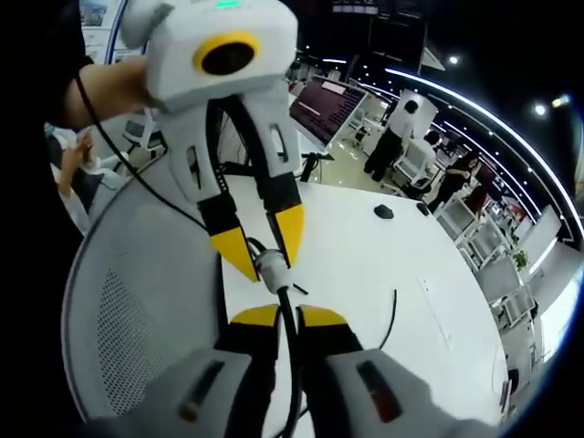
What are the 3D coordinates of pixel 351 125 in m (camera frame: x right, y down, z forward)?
(1.442, -2.273, 4.026)

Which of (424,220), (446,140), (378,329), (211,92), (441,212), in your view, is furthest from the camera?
(446,140)

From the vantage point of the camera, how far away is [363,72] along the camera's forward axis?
4.238 m

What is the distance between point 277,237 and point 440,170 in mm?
3825

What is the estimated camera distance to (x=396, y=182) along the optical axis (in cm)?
297.1

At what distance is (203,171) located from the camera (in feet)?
0.327

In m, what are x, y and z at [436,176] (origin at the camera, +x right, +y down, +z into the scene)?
(2.677, -0.818, 2.736)

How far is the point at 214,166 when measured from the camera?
0.343 feet

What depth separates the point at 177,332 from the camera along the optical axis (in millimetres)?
217

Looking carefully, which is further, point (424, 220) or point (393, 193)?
point (393, 193)

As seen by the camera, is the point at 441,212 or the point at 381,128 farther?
the point at 381,128

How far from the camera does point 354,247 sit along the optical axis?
0.529 metres

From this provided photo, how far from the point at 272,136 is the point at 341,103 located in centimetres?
54.6

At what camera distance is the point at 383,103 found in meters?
3.913

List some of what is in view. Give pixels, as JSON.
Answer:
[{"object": "cable", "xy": [285, 306]}]

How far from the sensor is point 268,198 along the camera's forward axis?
11.9 cm

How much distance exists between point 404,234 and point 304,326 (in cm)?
74.4

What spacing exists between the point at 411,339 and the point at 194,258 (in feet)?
1.757
